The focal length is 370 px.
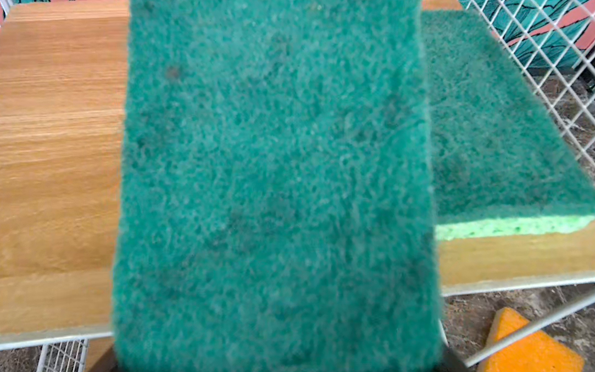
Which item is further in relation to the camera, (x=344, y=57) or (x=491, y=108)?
(x=491, y=108)

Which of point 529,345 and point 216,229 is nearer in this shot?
point 216,229

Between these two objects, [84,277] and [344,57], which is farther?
[84,277]

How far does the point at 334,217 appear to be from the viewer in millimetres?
75

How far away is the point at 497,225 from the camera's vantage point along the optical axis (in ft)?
0.475

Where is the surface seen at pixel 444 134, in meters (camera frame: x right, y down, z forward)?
(0.058, -0.020, 0.152)

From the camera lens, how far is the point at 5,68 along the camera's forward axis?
18.5cm

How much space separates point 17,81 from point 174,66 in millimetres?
167

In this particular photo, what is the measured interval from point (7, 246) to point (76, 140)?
4.9 cm

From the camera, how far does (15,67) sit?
0.186m

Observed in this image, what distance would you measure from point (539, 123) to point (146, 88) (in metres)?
0.155

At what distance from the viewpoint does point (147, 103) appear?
0.071m

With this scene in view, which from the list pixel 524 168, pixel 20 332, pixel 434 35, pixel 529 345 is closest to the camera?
pixel 20 332

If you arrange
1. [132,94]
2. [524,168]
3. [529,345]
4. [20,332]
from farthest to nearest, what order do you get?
[529,345]
[524,168]
[20,332]
[132,94]

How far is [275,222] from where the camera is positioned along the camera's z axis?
0.245ft

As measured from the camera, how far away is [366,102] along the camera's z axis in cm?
7.5

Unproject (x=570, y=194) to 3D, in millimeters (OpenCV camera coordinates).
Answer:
(97, 2, 140)

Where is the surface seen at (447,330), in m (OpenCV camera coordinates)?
(0.145, 0.128, 0.395)

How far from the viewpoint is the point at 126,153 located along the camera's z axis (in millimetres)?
71

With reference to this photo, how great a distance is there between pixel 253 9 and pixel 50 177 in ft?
0.422

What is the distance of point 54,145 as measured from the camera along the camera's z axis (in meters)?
0.161

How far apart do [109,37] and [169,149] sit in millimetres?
174

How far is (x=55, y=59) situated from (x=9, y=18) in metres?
0.056
